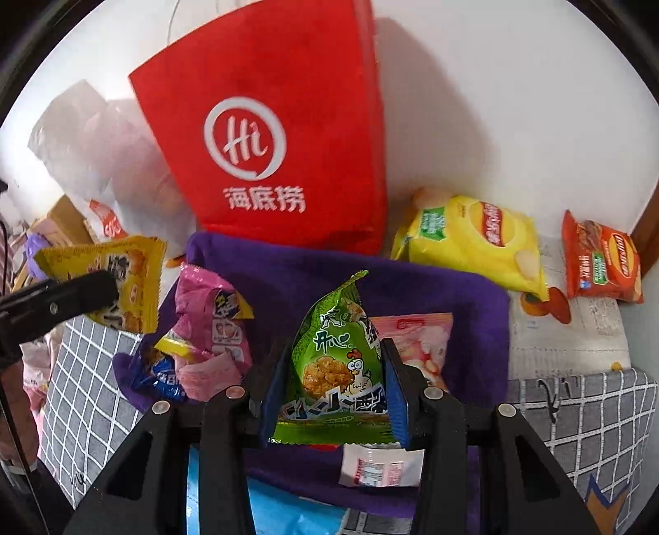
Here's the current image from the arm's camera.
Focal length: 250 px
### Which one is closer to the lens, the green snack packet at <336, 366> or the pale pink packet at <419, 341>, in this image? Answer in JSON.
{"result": "green snack packet"}

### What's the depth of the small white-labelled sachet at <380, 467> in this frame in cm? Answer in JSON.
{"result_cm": 13.5}

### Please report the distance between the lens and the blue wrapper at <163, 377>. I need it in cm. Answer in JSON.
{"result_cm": 19.2}

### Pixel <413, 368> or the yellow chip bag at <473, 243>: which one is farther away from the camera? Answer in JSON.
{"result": "yellow chip bag at <473, 243>"}

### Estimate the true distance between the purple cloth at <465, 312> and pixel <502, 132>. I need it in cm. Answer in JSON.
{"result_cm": 20.7}

